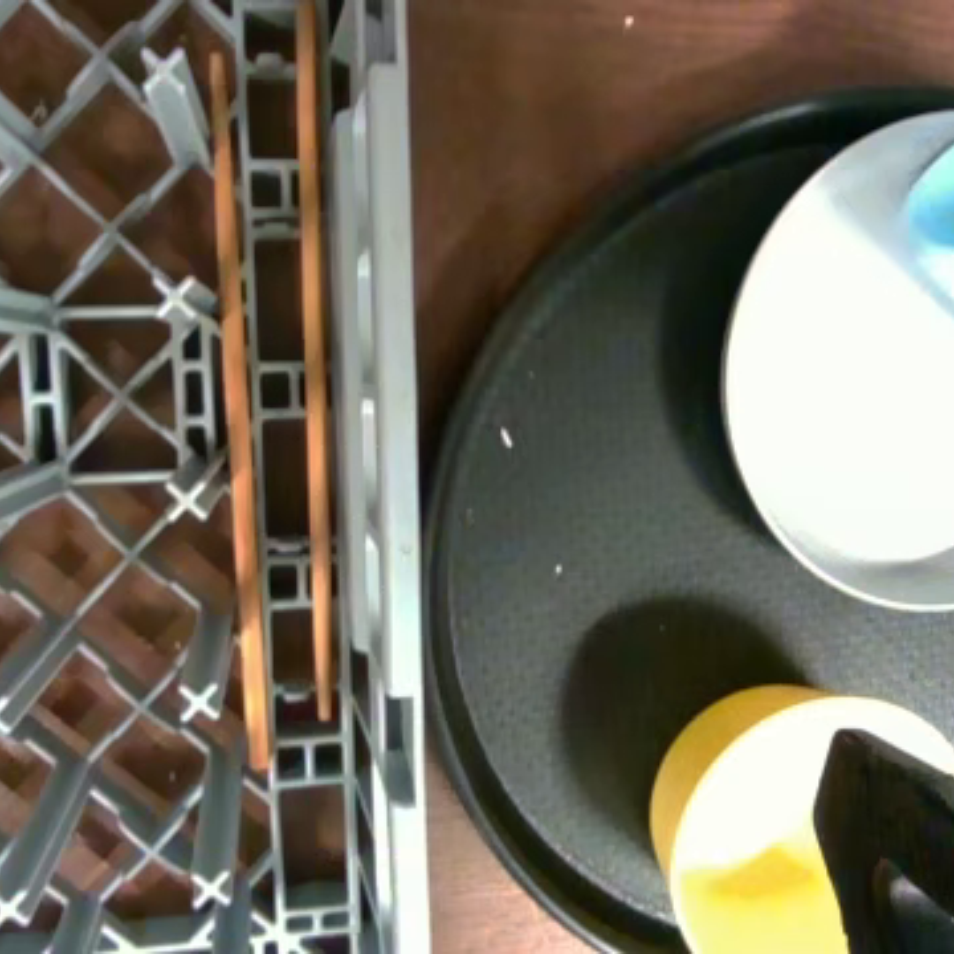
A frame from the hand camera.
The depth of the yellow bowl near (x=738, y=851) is 33.9 cm.
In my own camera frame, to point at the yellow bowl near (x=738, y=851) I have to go down.
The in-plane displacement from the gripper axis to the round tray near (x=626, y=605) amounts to 8.8 cm to the right and 12.1 cm down.
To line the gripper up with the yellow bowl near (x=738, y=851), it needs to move 13.3 cm to the right.
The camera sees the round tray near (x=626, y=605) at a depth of 33.8 cm.
